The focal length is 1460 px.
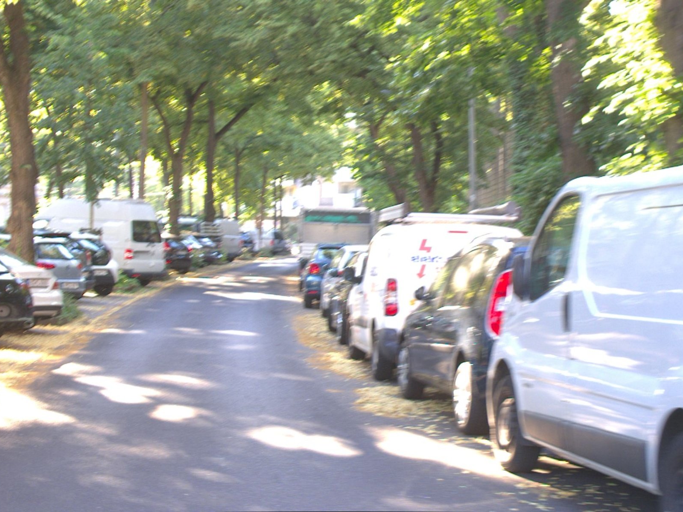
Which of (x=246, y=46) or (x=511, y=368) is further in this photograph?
(x=246, y=46)

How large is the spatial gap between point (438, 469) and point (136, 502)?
2.36 metres

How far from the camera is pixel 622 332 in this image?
25.4 ft

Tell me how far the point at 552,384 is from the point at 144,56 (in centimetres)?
3978

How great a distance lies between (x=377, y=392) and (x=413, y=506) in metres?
7.03

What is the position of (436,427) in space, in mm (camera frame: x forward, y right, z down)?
(12762, 828, 1486)

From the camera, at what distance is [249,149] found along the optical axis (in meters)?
78.2

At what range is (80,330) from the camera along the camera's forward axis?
2568cm

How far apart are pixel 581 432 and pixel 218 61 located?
41.3 m

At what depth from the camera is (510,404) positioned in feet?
33.0

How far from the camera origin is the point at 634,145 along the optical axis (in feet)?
75.9

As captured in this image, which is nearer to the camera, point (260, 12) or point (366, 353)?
point (366, 353)

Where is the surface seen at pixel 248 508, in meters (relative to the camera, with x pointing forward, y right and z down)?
(8.73, -0.55, 1.50)

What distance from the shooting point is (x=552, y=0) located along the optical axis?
2762 centimetres

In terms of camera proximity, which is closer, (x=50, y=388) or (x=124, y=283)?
(x=50, y=388)

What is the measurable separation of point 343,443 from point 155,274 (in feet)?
98.4

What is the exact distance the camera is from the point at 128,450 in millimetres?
11155

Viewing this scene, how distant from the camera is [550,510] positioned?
8.84 m

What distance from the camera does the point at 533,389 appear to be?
937cm

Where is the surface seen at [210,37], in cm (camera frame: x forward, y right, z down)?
(4563, -409, -677)

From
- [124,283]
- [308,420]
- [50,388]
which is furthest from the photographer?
[124,283]

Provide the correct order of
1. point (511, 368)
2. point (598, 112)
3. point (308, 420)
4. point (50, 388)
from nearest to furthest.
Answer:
point (511, 368), point (308, 420), point (50, 388), point (598, 112)

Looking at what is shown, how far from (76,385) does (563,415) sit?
8.43 m
